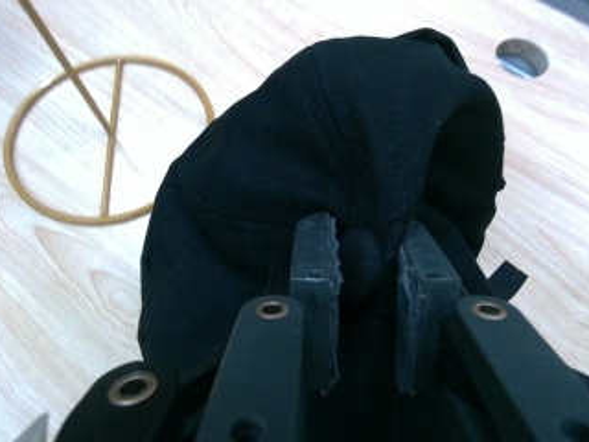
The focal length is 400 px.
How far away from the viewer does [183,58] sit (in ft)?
1.176

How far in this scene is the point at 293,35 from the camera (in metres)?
0.370

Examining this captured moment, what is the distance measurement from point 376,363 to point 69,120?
33.3 centimetres

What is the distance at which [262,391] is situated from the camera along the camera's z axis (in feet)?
0.174

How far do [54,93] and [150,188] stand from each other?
0.129 m

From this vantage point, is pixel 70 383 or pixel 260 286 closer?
pixel 260 286

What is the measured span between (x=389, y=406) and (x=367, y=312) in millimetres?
21

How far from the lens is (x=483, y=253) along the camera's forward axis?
0.929 feet

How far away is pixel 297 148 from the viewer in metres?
0.117

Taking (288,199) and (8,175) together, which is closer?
(288,199)

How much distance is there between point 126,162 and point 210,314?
0.724ft

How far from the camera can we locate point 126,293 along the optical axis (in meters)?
0.273

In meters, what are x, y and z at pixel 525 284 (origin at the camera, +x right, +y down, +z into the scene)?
(0.164, 0.045, 0.273)

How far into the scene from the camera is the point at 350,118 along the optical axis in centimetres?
10.3

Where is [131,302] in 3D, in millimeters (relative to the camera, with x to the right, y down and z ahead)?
(-107, 54, 271)

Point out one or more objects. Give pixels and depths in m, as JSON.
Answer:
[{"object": "cap", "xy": [328, 139], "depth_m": 0.107}]

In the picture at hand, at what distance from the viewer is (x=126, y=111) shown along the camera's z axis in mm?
335

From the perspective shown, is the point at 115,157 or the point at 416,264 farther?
the point at 115,157
